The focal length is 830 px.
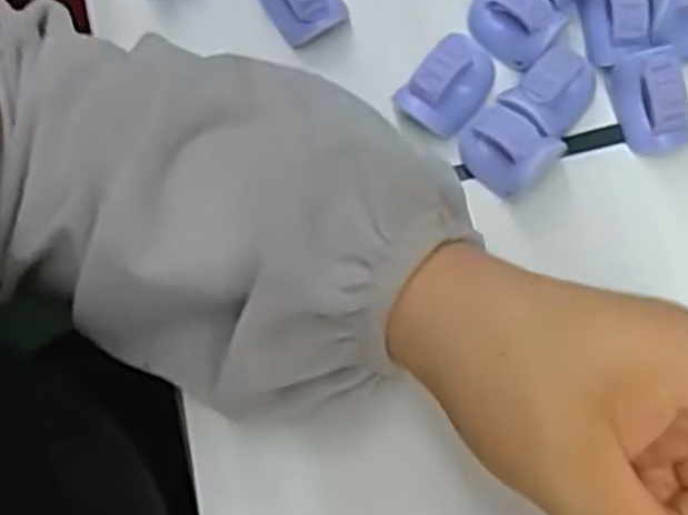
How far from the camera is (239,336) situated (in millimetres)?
246

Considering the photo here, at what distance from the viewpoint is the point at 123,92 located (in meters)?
0.288

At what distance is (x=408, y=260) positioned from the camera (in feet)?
0.767

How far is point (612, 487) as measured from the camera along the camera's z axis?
7.76 inches

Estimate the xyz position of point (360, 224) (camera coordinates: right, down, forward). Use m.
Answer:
(0.006, -0.009, 0.236)

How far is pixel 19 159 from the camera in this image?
0.949 feet

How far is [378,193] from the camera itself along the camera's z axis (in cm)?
23.7

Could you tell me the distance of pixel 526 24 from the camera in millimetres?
338

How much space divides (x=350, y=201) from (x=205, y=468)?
0.130 metres

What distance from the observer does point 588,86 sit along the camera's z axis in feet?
1.125

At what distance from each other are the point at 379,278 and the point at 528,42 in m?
0.159

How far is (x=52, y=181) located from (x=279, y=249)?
0.286 ft

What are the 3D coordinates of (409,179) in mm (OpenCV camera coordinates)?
(20, -23, 240)

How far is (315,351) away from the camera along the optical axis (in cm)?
24.3

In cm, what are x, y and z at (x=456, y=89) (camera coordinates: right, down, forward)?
(4.7, -7.0, 34.1)

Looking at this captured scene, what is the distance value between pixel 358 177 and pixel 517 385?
0.249 feet

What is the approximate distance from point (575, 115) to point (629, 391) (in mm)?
176
